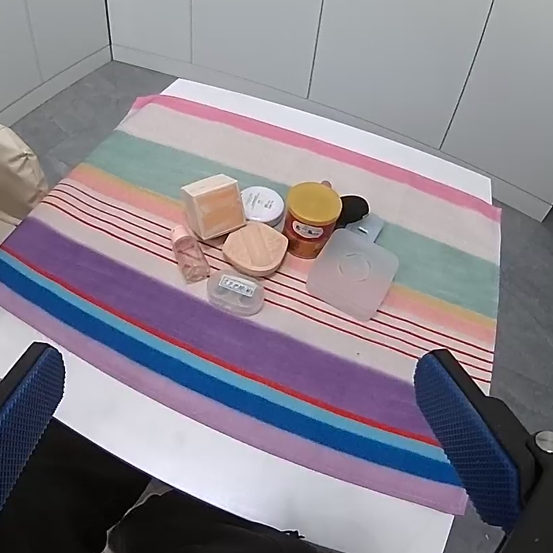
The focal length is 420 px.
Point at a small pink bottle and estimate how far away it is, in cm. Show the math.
Position in the image: (187, 249)
Opposite edges: (177, 225), (200, 280)
Size in pixels = √((200 - 177)² + (280 - 225)²) = 60 px
True size ≈ 6.3 cm
Distance from the camera = focal length × true size / size in pixels = 420 × 6.3 / 60 = 44.1 cm
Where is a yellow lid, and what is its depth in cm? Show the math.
Position in the image: (312, 202)
Opposite edges: (287, 200), (341, 206)
Size in pixels = √((341 - 287)² + (206 - 200)²) = 54 px
True size ≈ 5.6 cm
Distance from the camera = focal length × true size / size in pixels = 420 × 5.6 / 54 = 43.6 cm
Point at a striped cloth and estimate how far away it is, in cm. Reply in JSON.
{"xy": [304, 382], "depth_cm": 36.1}
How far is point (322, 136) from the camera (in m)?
0.60
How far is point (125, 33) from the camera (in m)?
1.57
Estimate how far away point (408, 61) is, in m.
1.10
